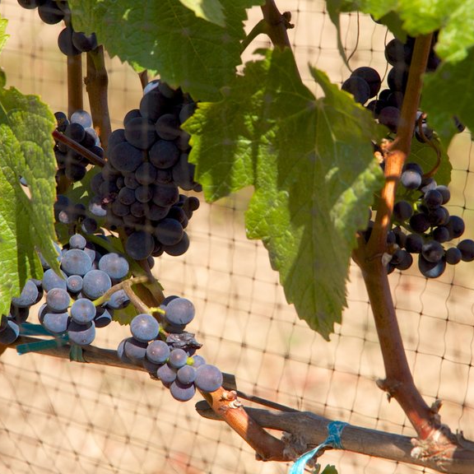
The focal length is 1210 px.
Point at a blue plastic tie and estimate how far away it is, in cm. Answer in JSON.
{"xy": [325, 443], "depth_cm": 64.4}
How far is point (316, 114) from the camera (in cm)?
56.9
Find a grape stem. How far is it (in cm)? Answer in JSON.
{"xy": [380, 274], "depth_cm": 60.8}
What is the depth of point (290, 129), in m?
0.576
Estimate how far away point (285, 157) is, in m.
0.579
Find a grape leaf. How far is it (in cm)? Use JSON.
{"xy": [293, 174], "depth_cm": 57.8}
